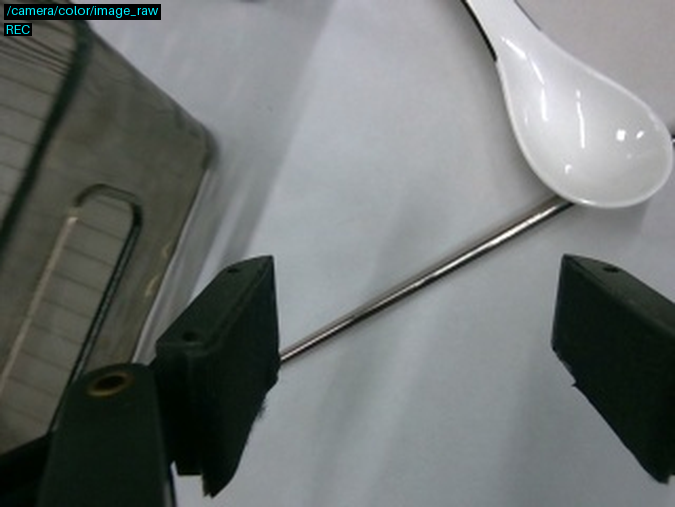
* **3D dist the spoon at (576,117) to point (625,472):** 0.126 m.
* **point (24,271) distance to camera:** 0.108 m.
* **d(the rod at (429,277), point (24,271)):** 0.116 m.
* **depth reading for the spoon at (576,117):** 0.157 m.
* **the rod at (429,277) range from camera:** 0.162 m.
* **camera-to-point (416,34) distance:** 0.168 m.
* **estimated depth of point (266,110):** 0.174 m.
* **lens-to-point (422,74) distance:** 0.167 m.
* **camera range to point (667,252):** 0.151 m.
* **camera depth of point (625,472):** 0.149 m.
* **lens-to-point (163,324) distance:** 0.173 m.
